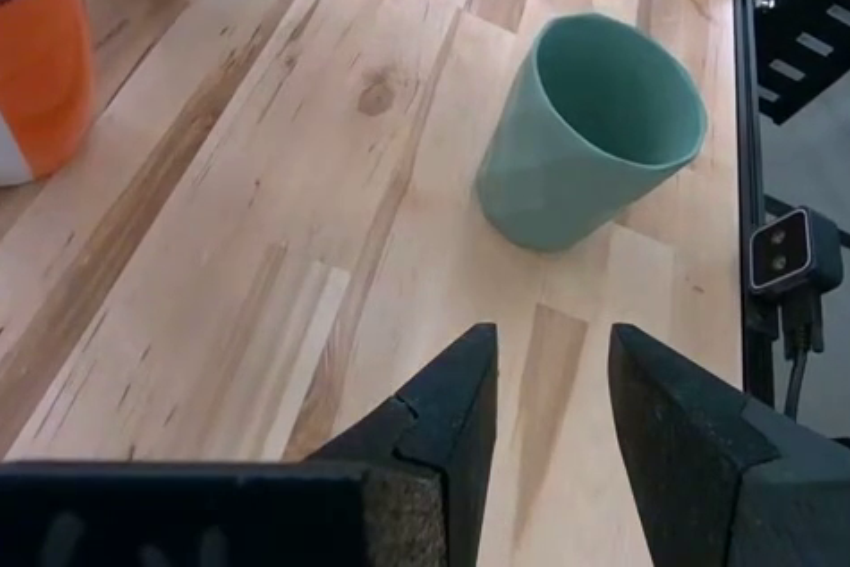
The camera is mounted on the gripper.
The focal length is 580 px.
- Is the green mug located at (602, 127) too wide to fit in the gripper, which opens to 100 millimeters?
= Nope
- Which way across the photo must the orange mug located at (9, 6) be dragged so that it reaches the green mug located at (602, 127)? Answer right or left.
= right
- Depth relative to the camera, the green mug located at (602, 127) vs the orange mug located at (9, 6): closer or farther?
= farther
